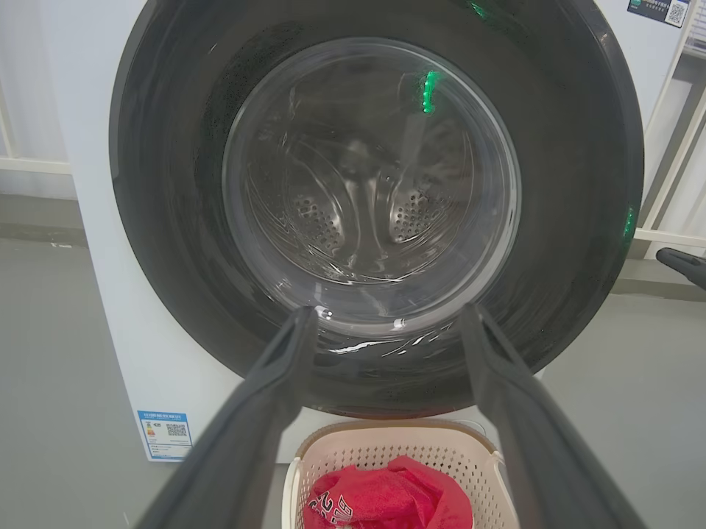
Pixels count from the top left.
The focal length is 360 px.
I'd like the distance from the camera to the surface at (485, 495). 485 mm
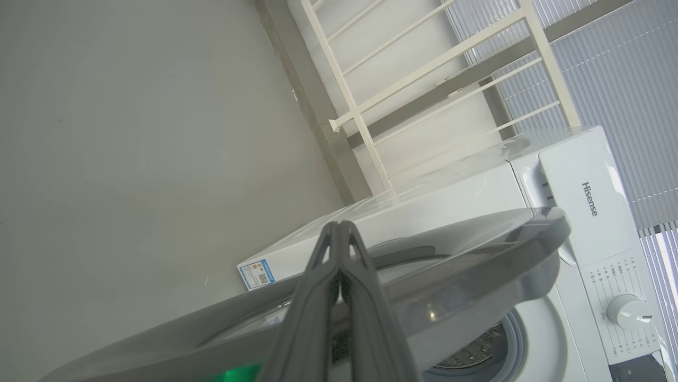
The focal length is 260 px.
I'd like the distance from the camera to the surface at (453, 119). 1326 mm
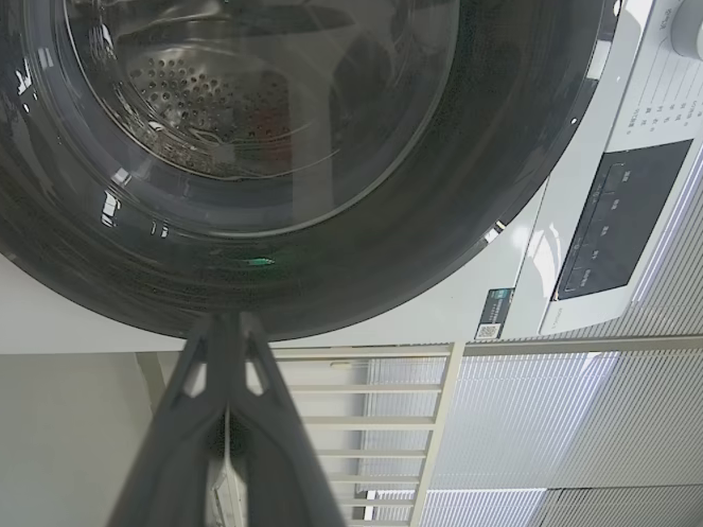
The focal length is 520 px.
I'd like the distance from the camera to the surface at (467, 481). 2661 mm
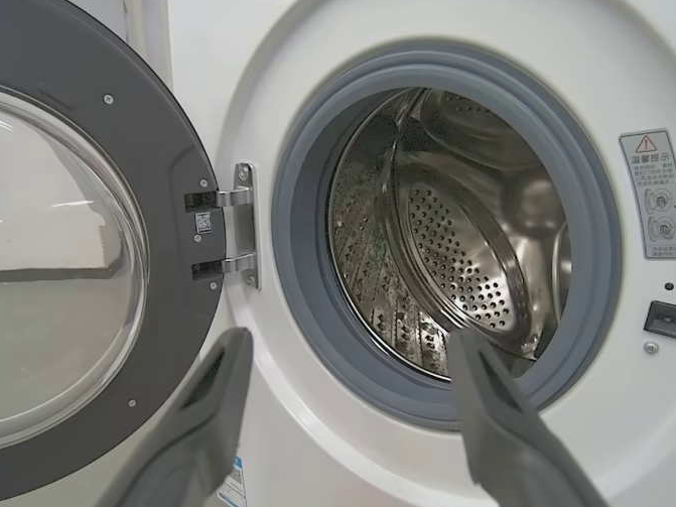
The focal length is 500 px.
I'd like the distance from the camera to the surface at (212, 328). 605 mm
